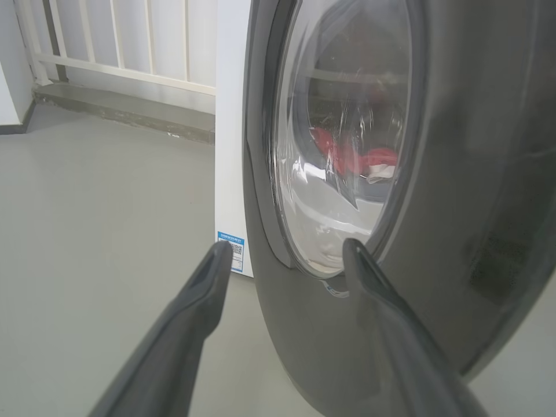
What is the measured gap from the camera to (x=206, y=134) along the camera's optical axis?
3.953 feet

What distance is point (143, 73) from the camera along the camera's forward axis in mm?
1224

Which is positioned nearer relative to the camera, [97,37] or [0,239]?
[0,239]

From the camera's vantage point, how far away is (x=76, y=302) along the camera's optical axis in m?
0.575

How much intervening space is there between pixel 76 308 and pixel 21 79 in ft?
3.751

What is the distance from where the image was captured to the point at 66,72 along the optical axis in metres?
1.354

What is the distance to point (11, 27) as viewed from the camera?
111.5 cm

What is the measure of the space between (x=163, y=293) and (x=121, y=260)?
147 mm

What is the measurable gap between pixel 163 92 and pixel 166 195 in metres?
0.646

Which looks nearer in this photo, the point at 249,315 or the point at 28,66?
the point at 249,315

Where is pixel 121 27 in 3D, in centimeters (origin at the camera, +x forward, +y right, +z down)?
(117.9, -64.2, -74.4)

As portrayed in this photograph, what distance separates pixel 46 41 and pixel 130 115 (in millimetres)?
524

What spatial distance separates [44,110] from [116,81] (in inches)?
13.87

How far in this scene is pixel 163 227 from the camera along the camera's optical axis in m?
0.808

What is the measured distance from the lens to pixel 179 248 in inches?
29.72

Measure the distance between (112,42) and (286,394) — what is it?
1.453m

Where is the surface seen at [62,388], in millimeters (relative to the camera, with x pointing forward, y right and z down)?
(443, -353, 295)

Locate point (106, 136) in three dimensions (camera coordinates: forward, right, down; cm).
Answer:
(118.6, -70.8, -29.5)

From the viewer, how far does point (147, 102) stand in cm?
133.6

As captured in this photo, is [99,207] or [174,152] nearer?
[99,207]

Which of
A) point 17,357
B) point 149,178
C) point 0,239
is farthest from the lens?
point 149,178

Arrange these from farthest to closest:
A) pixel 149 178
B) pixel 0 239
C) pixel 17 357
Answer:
pixel 149 178
pixel 0 239
pixel 17 357

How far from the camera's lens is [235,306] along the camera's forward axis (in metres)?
0.642
